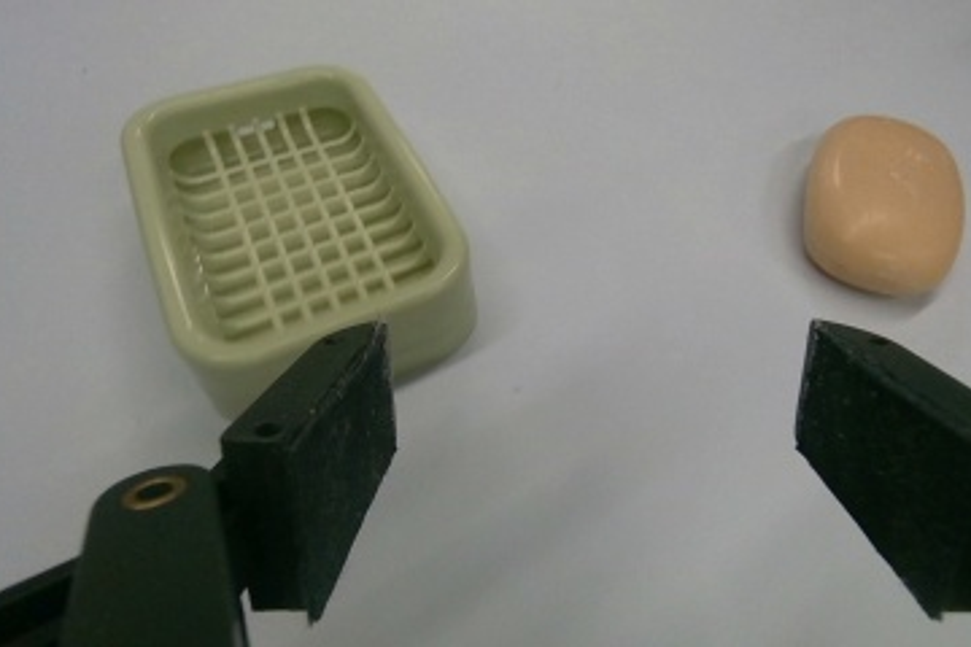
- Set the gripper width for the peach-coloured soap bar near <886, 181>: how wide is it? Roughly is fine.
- Just about 55 mm.
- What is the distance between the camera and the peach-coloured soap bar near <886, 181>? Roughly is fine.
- Estimated at 213 mm.
